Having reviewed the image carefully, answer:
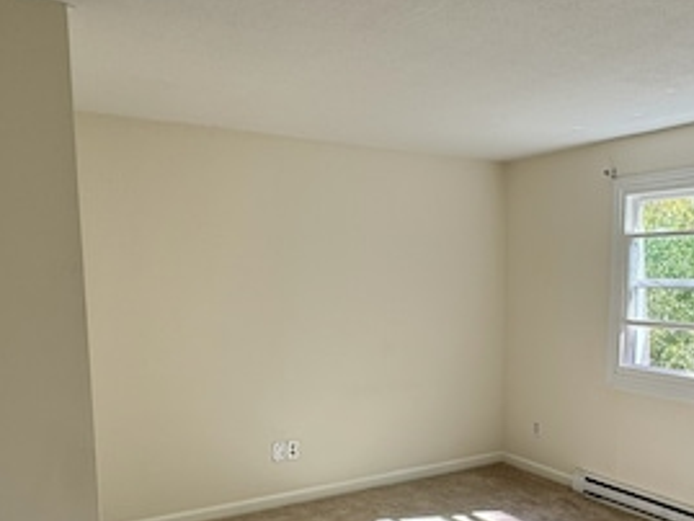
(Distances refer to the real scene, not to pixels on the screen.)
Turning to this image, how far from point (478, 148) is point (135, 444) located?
276cm

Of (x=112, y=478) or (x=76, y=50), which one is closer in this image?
(x=76, y=50)

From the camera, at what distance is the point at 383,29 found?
2.36 m

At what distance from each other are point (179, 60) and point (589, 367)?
9.82 feet

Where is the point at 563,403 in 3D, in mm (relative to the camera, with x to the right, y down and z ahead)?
(1497, 993, 4423)

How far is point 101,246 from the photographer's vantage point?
373 cm

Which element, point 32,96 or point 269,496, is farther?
point 269,496

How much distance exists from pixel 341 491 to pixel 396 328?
1.14 metres

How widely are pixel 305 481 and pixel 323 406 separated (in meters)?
0.49

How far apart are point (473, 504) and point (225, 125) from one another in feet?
8.78

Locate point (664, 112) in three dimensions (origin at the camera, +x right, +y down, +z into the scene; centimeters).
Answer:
(162, -73, 340)

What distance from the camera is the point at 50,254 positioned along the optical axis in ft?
7.40

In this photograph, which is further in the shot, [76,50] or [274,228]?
[274,228]

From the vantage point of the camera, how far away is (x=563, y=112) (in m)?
3.45

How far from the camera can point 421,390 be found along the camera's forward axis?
4686 millimetres

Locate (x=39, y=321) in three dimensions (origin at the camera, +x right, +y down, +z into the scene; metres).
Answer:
(-0.93, 0.21, 2.23)

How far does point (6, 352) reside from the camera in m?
2.19

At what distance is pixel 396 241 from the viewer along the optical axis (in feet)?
15.0

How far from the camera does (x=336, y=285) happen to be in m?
4.38

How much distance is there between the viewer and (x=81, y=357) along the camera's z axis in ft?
7.54

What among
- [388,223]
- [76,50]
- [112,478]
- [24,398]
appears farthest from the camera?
[388,223]

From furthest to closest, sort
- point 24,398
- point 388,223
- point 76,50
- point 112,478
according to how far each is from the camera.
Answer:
point 388,223
point 112,478
point 76,50
point 24,398

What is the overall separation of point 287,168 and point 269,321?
2.99ft
